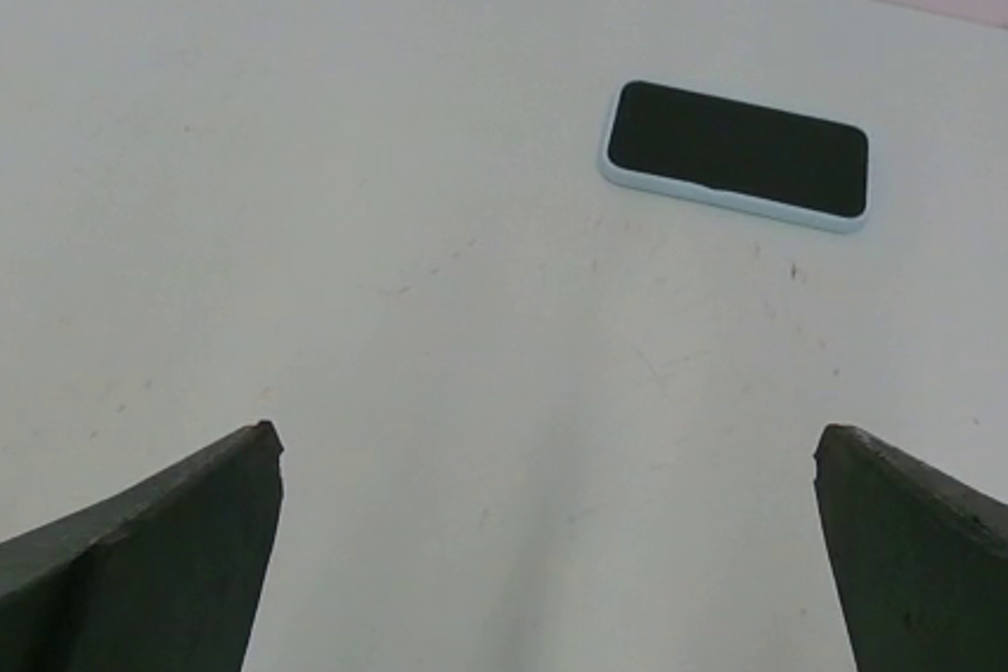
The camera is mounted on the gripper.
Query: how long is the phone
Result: 0.146 m
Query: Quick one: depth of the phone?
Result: 0.515 m
